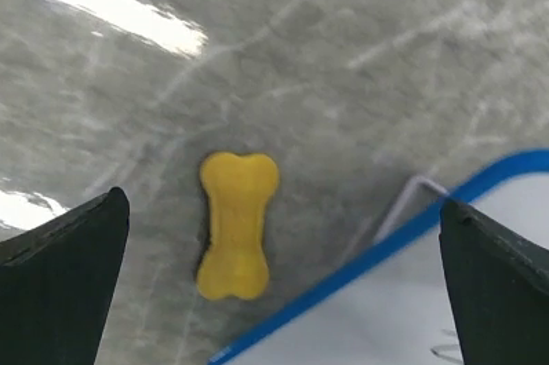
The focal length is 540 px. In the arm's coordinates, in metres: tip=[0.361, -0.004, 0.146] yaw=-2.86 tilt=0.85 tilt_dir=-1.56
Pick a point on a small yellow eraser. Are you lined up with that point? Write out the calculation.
Small yellow eraser: at (240, 183)
Going straight down, the gripper lands at: (225, 164)
Gap right in the picture ≈ 0.007 m
Gap up in the picture ≈ -0.009 m
Picture right, in the arm's axes = (cos(yaw), sin(yaw)) = (cos(-2.86), sin(-2.86)) = (-0.961, -0.278)
Picture up, in the arm's axes = (-sin(yaw), cos(yaw)) = (0.278, -0.961)
Move = gap right * picture right + gap up * picture up = 0.007 * (-0.961, -0.278) + (-0.009) * (0.278, -0.961) = (-0.009, 0.007) m
Target = tip + move = (0.361, -0.004) + (-0.009, 0.007) = (0.352, 0.003) m
Length of the move = sqrt((-0.009)^2 + 0.007^2) = 0.011 m
Lined up (within 0.02 m)? 0.011 < 0.02, so yes
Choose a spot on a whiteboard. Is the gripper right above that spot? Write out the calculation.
Whiteboard: at (356, 362)
Going straight down, the gripper lands at: (225, 164)
Gap right in the picture ≈ 0.049 m
Gap up in the picture ≈ -0.082 m
Picture right, in the arm's axes = (cos(yaw), sin(yaw)) = (cos(-2.86), sin(-2.86)) = (-0.961, -0.278)
Picture up, in the arm's axes = (-sin(yaw), cos(yaw)) = (0.278, -0.961)
Move = gap right * picture right + gap up * picture up = 0.049 * (-0.961, -0.278) + (-0.082) * (0.278, -0.961) = (-0.070, 0.065) m
Target = tip + move = (0.361, -0.004) + (-0.070, 0.065) = (0.291, 0.061) m
Length of the move = sqrt((-0.070)^2 + 0.065^2) = 0.096 m
Lined up (within 0.02 m)? 0.096 >= 0.02, so no
